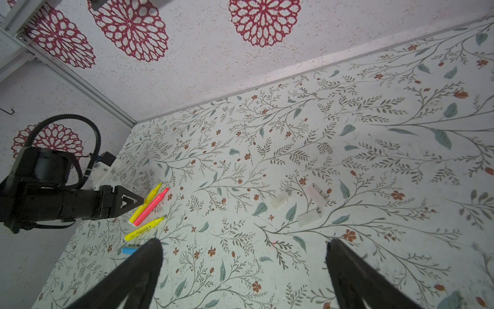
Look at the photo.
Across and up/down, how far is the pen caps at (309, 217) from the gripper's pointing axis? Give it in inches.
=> The alignment correction needed for the pen caps at (309, 217) in gripper coordinates is 4.2 in right and 5.2 in down.
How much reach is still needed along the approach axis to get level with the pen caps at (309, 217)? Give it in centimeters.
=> 14.3 cm more.
